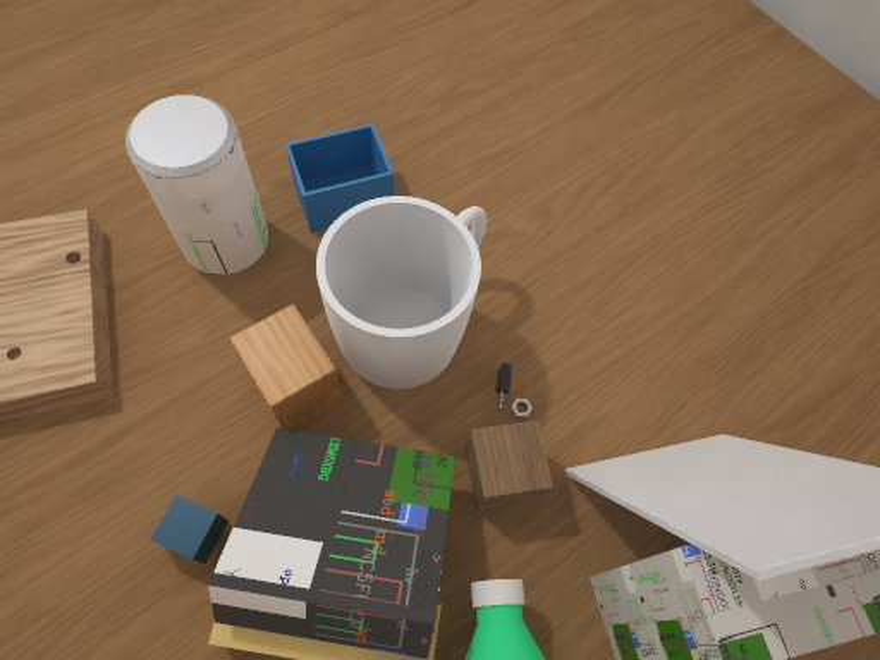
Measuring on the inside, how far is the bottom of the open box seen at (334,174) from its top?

4 cm

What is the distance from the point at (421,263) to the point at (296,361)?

12 cm

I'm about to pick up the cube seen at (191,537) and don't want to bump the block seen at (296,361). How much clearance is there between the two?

6 cm

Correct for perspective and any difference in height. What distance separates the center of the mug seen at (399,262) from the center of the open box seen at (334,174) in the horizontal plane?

13 cm

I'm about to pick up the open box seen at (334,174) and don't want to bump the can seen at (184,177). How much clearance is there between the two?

3 cm

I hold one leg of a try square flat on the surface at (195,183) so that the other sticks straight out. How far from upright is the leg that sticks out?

89°

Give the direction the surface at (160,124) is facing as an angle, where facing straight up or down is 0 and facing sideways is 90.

0°

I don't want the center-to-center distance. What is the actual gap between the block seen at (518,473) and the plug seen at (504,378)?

2 cm

